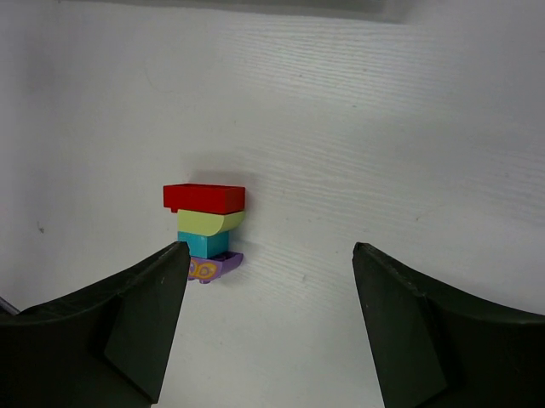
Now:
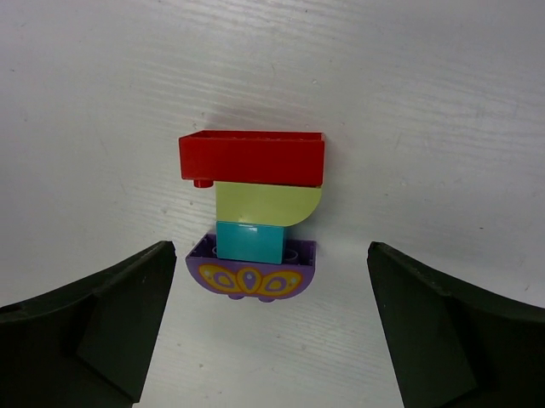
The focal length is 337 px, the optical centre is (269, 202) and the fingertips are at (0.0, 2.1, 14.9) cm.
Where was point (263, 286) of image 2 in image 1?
[198, 272]
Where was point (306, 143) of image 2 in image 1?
[219, 190]
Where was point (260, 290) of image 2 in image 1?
[197, 274]
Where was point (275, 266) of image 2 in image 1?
[204, 260]
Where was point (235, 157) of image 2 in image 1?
[186, 197]
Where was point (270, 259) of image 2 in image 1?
[202, 255]
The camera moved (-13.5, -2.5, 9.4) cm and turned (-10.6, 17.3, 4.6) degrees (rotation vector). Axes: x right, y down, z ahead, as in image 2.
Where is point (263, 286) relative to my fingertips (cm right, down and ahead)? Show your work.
Same point in image 1: (198, 272)
Lens distortion: small
With the camera's turn undone = (198, 272) rotated by (10.6, -17.3, -4.6) degrees = (88, 223)
Parallax in x = 88 - 263 = -175 px
Pixels from centre = 88 - 269 = -181 px
Depth = (focal length * move right - pixels from centre * move ahead) / parallax = (337 * (-13.5) - (-181) * 9.4) / (-175) = (-4549.5 - (-1701.4)) / (-175) = -2848.1 / (-175) = 16.3 cm
Right of the camera = (x - centre x) * depth / focal length = (263 - 269) * 16.3 / 337 = -0.3 cm
Down from the camera = (y - centre y) * depth / focal length = (286 - 202) * 16.3 / 337 = 4.1 cm
From the fingertips = (right, down, depth) - fingertips = (-0.3, 4.1, 16.3) - (0.0, 2.1, 14.9) = (-0.3, 2.0, 1.4) cm
Between the fingers? no
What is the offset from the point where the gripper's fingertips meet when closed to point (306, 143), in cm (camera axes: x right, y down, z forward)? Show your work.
Same point in image 1: (219, 190)
Lens distortion: small
With the camera's turn undone = (219, 190) rotated by (10.6, -17.3, -4.6) degrees = (100, 131)
Parallax in x = 100 - 306 = -206 px
Pixels from centre = 100 - 269 = -169 px
Depth = (focal length * move right - pixels from centre * move ahead) / parallax = (337 * (-13.5) - (-169) * 9.4) / (-206) = (-4549.5 - (-1588.6)) / (-206) = -2960.9 / (-206) = 14.4 cm
Right of the camera = (x - centre x) * depth / focal length = (306 - 269) * 14.4 / 337 = 1.6 cm
Down from the camera = (y - centre y) * depth / focal length = (143 - 202) * 14.4 / 337 = -2.5 cm
From the fingertips = (right, down, depth) - fingertips = (1.6, -2.5, 14.4) - (0.0, 2.1, 14.9) = (1.6, -4.6, -0.5) cm
Between the fingers? no
